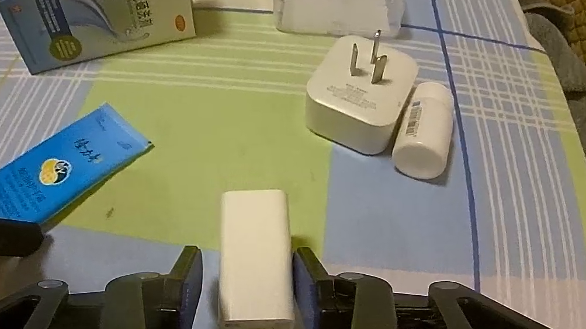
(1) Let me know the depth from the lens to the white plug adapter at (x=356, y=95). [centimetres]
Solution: 21.3 cm
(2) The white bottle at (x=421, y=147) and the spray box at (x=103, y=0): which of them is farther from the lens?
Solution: the spray box
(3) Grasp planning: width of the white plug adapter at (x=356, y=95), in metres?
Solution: 0.049 m
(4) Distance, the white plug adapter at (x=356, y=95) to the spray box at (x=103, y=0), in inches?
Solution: 6.2 in
